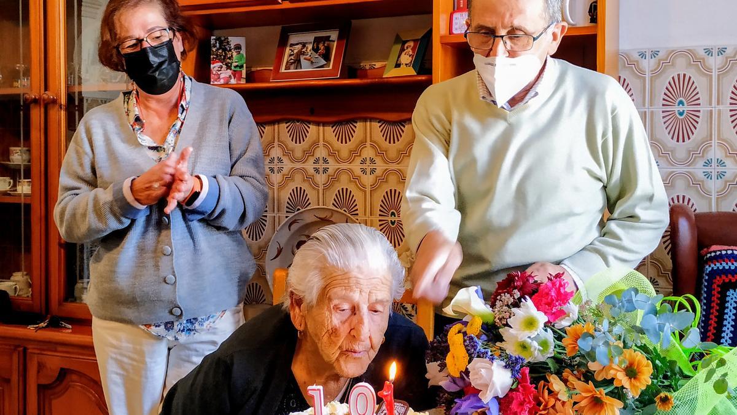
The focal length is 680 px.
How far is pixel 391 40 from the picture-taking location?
86.7 inches

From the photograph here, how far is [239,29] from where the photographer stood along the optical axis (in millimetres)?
2385

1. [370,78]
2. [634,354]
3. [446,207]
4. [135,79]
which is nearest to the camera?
[634,354]

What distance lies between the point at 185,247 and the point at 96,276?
0.26 meters

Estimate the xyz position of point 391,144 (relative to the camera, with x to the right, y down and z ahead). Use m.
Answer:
(0.08, -0.21, 2.23)

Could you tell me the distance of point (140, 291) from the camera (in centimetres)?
166

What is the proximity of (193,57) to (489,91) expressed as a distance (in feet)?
4.54

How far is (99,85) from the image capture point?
236cm

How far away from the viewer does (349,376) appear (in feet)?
3.79

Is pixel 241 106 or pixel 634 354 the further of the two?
pixel 241 106

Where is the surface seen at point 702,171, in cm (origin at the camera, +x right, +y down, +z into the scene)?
(94, -10, 190)

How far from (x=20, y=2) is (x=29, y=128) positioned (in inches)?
17.5

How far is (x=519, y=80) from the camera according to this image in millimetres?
1211

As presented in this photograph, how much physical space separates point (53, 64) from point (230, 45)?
628 millimetres

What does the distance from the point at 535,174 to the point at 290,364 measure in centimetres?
56

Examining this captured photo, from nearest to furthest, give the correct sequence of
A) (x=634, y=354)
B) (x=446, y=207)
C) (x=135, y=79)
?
(x=634, y=354) < (x=446, y=207) < (x=135, y=79)

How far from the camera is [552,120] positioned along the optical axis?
1.23 metres

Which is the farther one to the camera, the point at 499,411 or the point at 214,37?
the point at 214,37

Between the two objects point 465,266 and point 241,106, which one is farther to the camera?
point 241,106

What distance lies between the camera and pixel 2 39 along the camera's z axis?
2443mm

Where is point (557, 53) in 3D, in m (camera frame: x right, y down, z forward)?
(0.56, -0.45, 1.99)

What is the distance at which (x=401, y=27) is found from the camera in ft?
7.20

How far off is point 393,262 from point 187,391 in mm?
442
